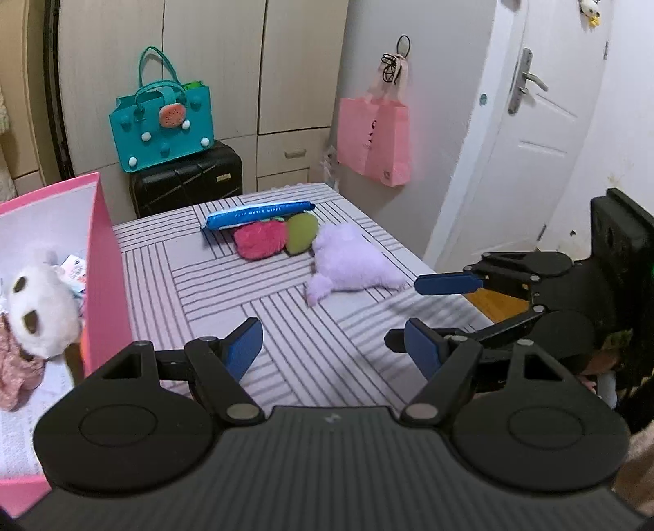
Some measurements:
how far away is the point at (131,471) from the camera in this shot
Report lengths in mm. about 33 millimetres
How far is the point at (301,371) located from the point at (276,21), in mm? about 1099 millimetres
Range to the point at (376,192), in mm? about 1127 millimetres
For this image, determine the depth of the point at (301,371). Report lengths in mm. about 240 millimetres
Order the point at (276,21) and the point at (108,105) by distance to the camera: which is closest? the point at (108,105)
